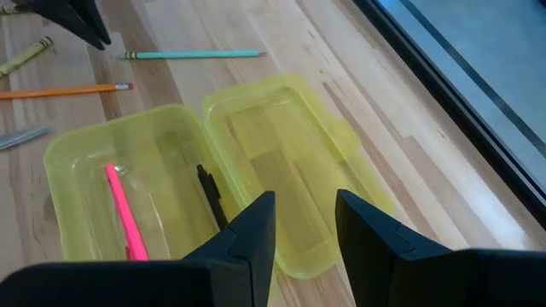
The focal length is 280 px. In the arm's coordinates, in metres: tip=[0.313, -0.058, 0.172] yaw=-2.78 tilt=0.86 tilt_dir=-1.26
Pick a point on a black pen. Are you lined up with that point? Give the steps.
Black pen: at (211, 194)
Going straight down, the gripper lands at: (278, 260)
Offset right in the picture ≈ -0.069 m
Offset up in the picture ≈ 0.063 m
Picture right, in the arm's axes = (cos(yaw), sin(yaw)) = (cos(-2.78), sin(-2.78)) = (-0.935, -0.354)
Picture up, in the arm's axes = (-sin(yaw), cos(yaw)) = (0.354, -0.935)
Move = offset right × picture right + offset up × picture up = -0.069 × (-0.935, -0.354) + 0.063 × (0.354, -0.935) = (0.087, -0.034) m
Target = tip + move = (0.313, -0.058) + (0.087, -0.034) = (0.400, -0.092) m
Distance to move = √(0.087² + (-0.034)²) = 0.093 m
Lined up (within 0.02 m)? 0.093 ≥ 0.02, so no
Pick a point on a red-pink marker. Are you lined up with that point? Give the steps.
Red-pink marker: at (126, 216)
Going straight down, the gripper lands at: (278, 260)
Offset right in the picture ≈ -0.145 m
Offset up in the picture ≈ 0.036 m
Picture right, in the arm's axes = (cos(yaw), sin(yaw)) = (cos(-2.78), sin(-2.78)) = (-0.935, -0.354)
Picture up, in the arm's axes = (-sin(yaw), cos(yaw)) = (0.354, -0.935)
Move = offset right × picture right + offset up × picture up = -0.145 × (-0.935, -0.354) + 0.036 × (0.354, -0.935) = (0.148, 0.018) m
Target = tip + move = (0.313, -0.058) + (0.148, 0.018) = (0.461, -0.040) m
Distance to move = √(0.148² + 0.018²) = 0.149 m
Lined up (within 0.02 m)? 0.149 ≥ 0.02, so no
